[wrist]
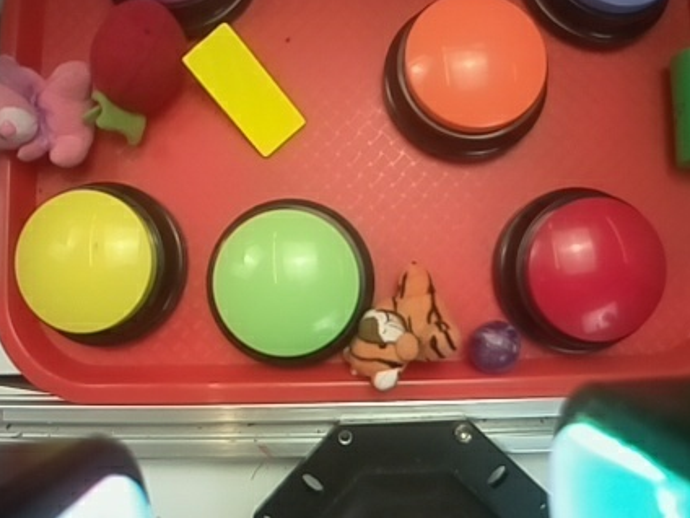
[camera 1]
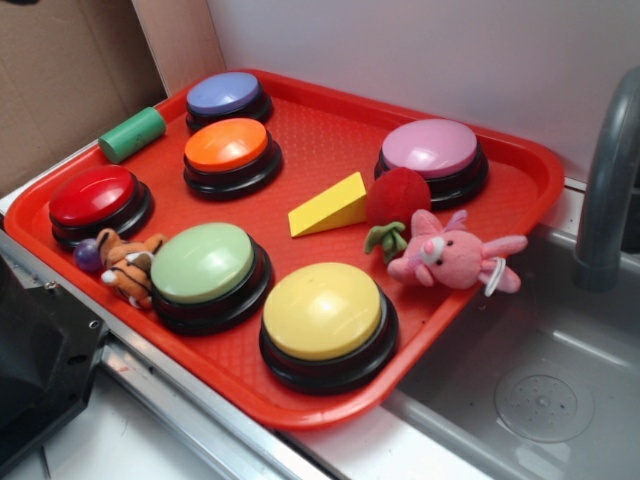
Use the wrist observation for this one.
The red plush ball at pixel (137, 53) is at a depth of twenty-six centimetres.
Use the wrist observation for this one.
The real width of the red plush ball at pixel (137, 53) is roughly five centimetres.
